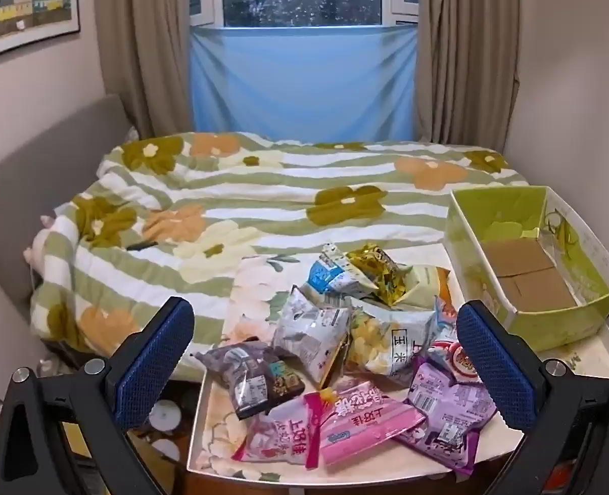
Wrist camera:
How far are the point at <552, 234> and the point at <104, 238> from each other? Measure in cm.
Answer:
126.6
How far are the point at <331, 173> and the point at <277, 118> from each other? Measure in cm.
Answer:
67.3
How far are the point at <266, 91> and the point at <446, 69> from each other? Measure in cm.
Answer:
96.8
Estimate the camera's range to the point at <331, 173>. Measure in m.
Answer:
1.199
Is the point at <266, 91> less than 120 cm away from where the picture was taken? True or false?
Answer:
False
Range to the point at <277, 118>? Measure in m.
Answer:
1.646
